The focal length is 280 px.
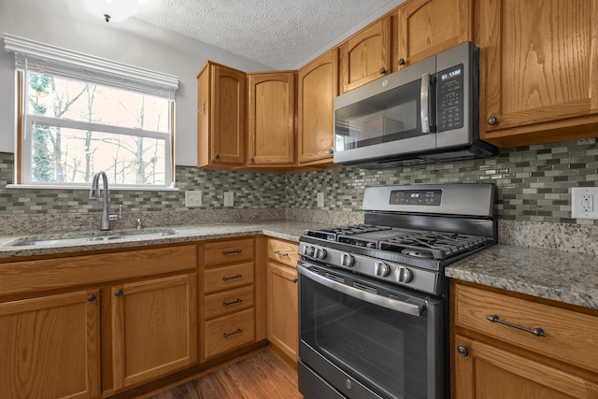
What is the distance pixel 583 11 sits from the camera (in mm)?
949

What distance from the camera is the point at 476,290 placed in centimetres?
90

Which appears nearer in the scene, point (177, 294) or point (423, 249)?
point (423, 249)

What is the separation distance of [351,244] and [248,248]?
0.91m

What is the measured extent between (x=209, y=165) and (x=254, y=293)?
1069mm

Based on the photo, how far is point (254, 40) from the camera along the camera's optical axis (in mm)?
2369

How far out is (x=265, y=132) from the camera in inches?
89.3

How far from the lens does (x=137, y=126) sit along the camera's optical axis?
219cm

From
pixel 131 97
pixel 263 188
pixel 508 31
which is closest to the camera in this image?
pixel 508 31

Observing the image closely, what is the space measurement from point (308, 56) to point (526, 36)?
1911 millimetres

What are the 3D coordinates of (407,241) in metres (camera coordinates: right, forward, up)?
(0.47, 1.18, -0.18)

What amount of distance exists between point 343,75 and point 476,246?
1.29 meters

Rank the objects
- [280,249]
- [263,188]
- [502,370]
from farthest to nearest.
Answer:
[263,188], [280,249], [502,370]

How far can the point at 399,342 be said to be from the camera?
107 cm

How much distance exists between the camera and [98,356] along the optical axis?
142 centimetres

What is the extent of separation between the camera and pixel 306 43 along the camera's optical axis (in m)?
2.43

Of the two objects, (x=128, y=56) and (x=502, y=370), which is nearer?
(x=502, y=370)

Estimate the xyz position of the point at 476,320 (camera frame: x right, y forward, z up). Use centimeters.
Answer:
(58, 90, -40)

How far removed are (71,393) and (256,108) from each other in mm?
2097

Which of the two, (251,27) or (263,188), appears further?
(263,188)

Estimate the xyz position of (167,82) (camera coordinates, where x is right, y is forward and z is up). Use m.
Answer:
(-1.06, 2.22, 0.94)

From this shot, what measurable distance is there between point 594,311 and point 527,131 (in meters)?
0.69

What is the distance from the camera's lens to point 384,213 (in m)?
1.82
